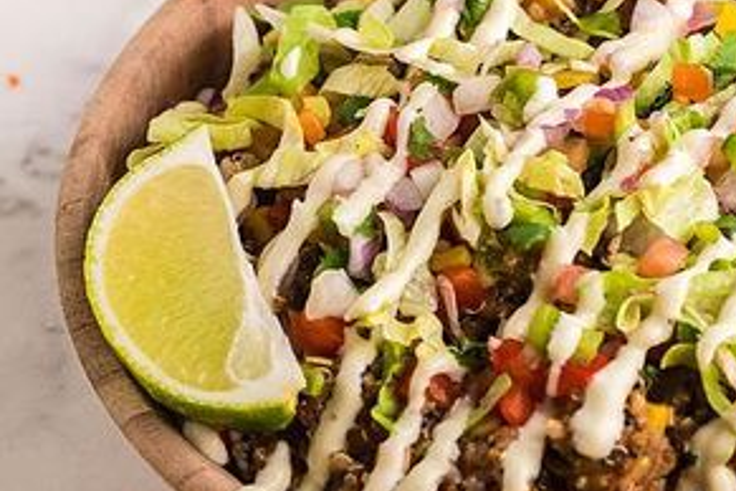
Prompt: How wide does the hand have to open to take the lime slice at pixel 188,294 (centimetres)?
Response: around 2.9 centimetres

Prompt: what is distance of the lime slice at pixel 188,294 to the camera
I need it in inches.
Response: around 30.2 inches

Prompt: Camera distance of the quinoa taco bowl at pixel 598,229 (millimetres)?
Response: around 766 millimetres

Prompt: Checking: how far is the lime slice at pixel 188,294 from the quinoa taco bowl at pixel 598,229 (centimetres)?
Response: around 7.6 centimetres

